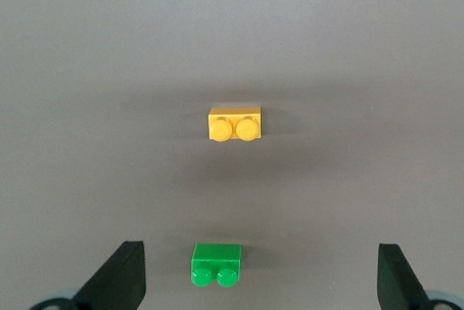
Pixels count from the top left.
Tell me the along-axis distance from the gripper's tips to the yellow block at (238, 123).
30.4 cm.
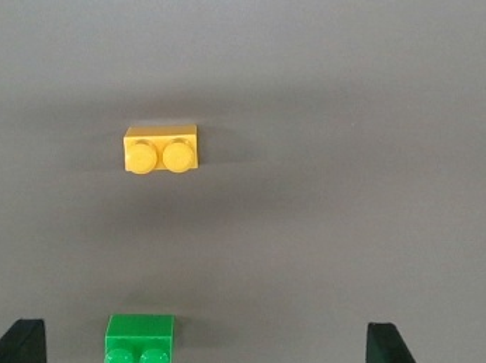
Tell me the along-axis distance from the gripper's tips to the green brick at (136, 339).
33.4 cm.
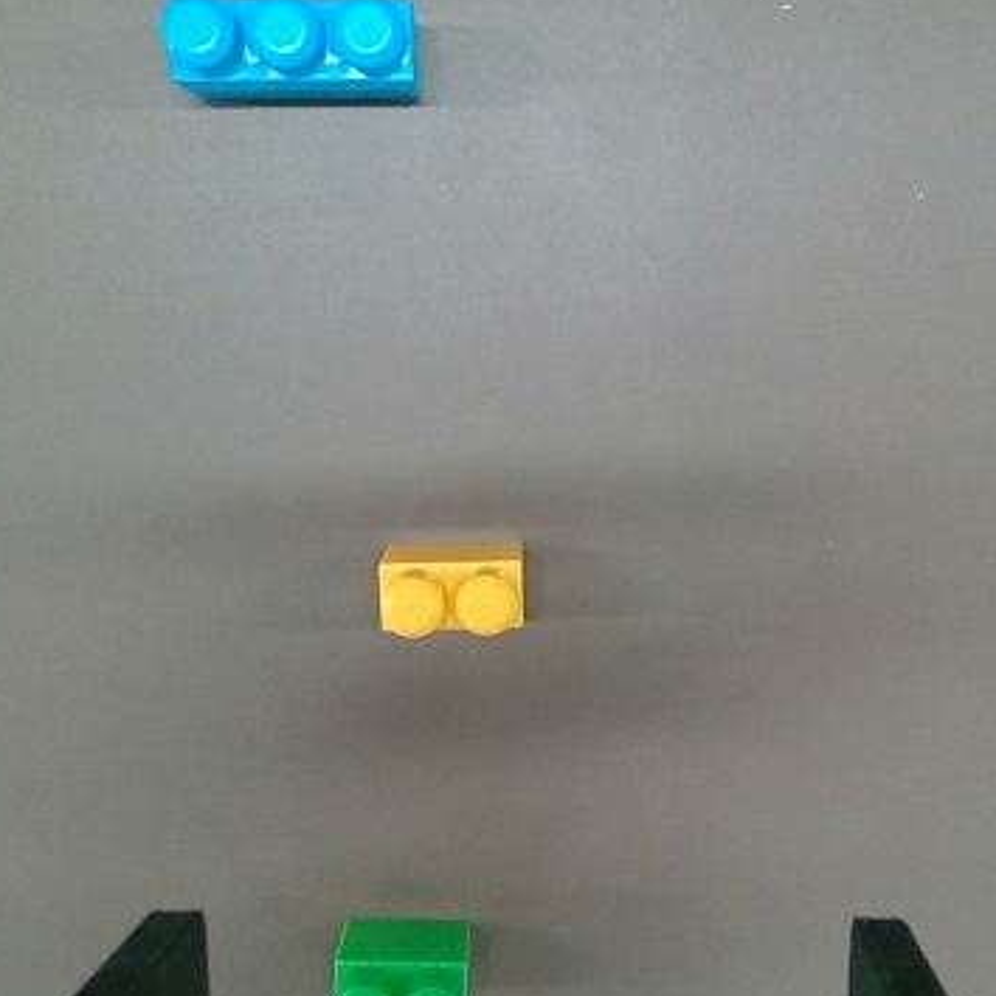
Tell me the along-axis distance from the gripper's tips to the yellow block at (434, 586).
30.5 cm.
